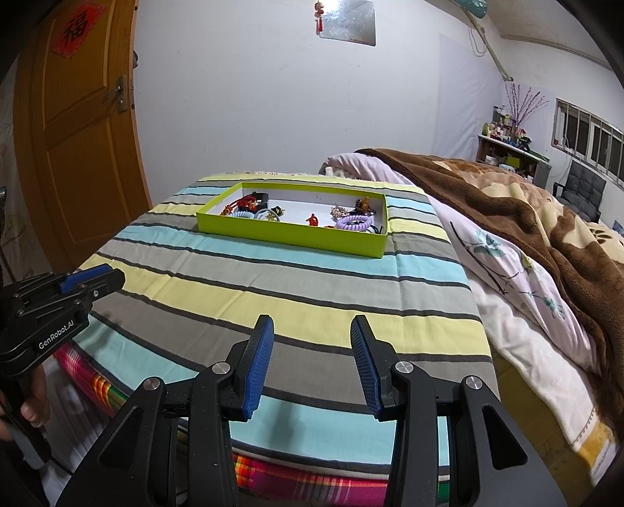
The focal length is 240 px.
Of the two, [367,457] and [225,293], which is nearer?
[367,457]

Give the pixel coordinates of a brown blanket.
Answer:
(527,218)

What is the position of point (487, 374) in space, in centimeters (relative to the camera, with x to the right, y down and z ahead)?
(15.8, 10.1, 15.3)

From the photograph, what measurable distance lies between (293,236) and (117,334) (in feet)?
0.807

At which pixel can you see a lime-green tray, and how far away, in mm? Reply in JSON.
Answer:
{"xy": [290, 236], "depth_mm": 310}

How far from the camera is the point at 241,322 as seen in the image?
8.39 inches

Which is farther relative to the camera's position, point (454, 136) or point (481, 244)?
point (454, 136)

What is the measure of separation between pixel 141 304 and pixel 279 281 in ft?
0.545

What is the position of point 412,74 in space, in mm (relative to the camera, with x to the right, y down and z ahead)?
(742, -1361, 1230)

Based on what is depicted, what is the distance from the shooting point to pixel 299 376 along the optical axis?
0.558ft

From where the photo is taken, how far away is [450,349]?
0.594 feet

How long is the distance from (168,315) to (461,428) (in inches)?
9.98

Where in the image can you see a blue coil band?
[241,213]

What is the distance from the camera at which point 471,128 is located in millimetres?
1625

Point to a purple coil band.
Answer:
(354, 222)

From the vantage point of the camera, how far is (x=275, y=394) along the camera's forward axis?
0.513 ft

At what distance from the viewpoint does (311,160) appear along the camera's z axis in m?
1.447

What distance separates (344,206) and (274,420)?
36.2cm

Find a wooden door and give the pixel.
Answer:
(74, 129)

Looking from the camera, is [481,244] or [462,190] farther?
[462,190]

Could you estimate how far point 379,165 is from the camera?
2.290ft

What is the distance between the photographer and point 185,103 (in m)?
1.000
